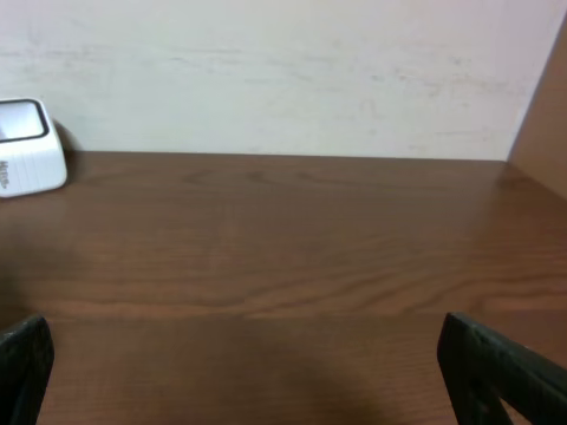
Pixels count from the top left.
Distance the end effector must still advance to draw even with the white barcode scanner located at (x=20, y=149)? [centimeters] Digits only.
35.8
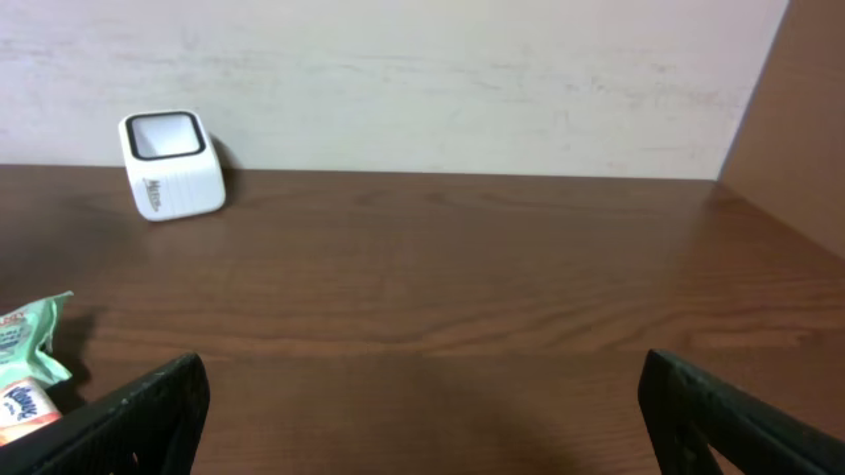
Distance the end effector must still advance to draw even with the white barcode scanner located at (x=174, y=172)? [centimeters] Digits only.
35.1
